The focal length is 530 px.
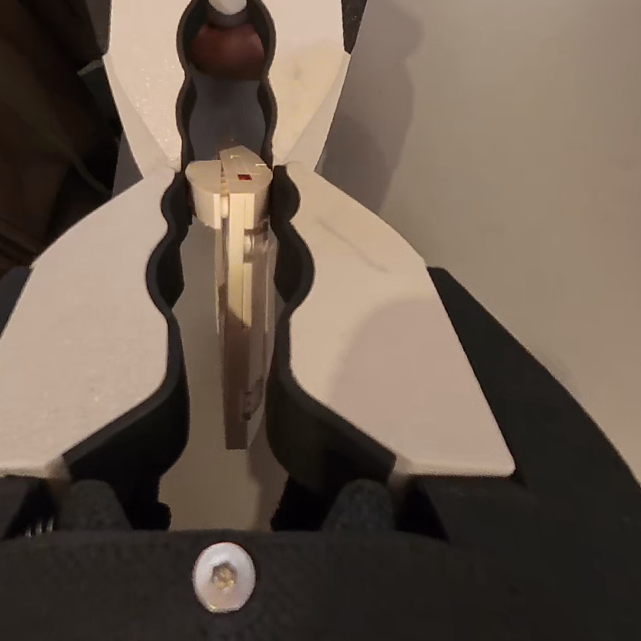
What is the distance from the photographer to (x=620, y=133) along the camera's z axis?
0.766ft

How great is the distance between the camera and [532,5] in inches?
10.34

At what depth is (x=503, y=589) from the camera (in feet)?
0.192

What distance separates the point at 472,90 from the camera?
0.859 feet

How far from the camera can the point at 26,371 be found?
2.84 inches

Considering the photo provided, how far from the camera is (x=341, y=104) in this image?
0.941 feet

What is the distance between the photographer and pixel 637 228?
22.3 cm

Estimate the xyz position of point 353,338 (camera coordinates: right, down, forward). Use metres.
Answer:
(0.004, 0.002, 0.084)

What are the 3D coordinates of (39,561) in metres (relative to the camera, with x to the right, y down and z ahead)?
(-0.027, 0.022, 0.053)

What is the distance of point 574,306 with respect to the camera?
8.77 inches

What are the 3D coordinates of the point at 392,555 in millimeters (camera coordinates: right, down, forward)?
(6, 21, 59)

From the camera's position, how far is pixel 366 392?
3.05 inches
